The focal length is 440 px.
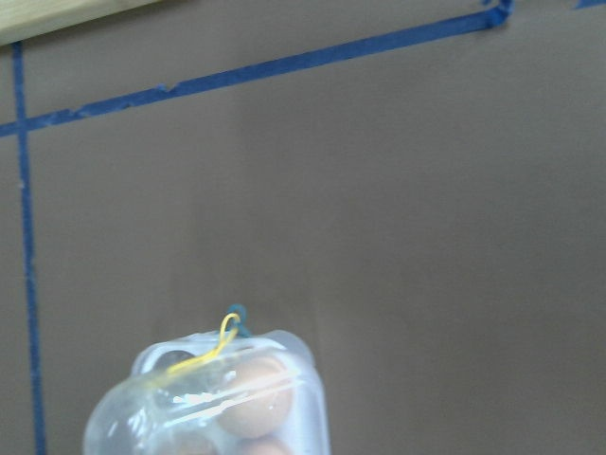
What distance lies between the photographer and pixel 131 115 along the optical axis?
30.6 cm

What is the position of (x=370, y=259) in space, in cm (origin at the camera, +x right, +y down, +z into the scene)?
(3.9, 1.9, 25.6)

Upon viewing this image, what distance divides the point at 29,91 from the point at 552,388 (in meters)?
0.40

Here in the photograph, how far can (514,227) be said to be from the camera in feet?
0.77

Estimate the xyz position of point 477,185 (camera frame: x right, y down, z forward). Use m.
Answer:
(0.095, -0.022, 0.240)

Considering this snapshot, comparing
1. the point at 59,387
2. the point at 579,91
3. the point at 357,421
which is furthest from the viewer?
the point at 59,387

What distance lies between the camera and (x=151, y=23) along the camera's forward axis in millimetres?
303

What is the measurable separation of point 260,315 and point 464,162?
0.15 metres

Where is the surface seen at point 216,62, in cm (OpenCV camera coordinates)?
(-5.8, -10.8, 28.8)

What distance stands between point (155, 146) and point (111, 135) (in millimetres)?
38

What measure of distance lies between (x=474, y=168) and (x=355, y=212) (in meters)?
0.07

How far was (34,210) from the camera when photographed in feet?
1.08

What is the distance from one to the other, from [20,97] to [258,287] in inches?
9.56

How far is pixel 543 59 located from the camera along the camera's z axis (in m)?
0.23

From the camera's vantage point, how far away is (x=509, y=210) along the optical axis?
0.773 ft

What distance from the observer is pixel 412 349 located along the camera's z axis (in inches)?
9.77

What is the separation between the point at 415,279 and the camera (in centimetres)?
24.9

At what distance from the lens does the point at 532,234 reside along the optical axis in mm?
232

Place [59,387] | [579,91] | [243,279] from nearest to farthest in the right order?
[579,91], [243,279], [59,387]

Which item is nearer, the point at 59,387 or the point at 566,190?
the point at 566,190

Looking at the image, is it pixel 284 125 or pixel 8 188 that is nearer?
pixel 284 125

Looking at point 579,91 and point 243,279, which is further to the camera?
point 243,279

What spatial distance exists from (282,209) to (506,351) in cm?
14.9
